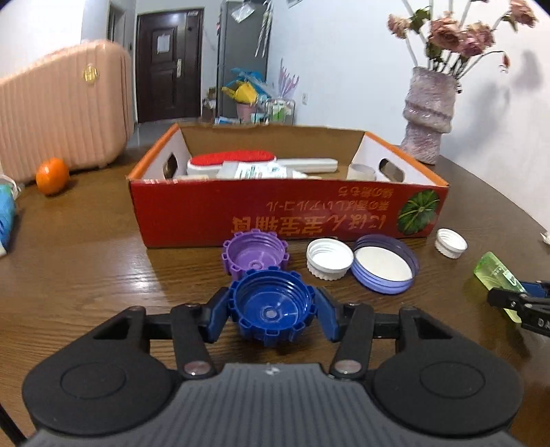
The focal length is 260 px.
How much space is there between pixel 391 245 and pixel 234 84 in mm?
2664

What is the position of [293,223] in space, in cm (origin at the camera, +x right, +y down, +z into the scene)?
(1.7, -0.5, 22.7)

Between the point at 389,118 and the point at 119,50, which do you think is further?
the point at 389,118

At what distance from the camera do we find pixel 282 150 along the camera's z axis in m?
0.404

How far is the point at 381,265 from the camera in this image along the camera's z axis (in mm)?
215

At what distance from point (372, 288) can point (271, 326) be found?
0.335 ft

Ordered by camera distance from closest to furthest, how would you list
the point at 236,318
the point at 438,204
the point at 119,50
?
the point at 236,318 < the point at 438,204 < the point at 119,50

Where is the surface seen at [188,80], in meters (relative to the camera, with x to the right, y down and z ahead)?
(-1.472, -2.565, 3.698)

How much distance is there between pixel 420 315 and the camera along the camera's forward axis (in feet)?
0.279

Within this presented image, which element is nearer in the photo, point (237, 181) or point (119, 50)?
point (237, 181)

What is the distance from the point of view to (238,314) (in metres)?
0.133

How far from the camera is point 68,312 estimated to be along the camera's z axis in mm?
149

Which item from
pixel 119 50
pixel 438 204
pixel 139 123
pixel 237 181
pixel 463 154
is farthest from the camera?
pixel 139 123

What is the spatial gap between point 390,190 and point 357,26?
4.177 feet

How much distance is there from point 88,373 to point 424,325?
11.1 cm

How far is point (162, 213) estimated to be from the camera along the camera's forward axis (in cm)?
19.9

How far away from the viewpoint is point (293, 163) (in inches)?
14.48

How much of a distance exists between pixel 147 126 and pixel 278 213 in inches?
175.30

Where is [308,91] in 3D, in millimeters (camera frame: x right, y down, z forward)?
(241, -972, 1615)

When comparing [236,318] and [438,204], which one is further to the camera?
[438,204]

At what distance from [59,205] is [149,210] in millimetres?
221

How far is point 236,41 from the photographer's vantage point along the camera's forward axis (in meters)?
2.217

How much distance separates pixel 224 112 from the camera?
2.739 metres
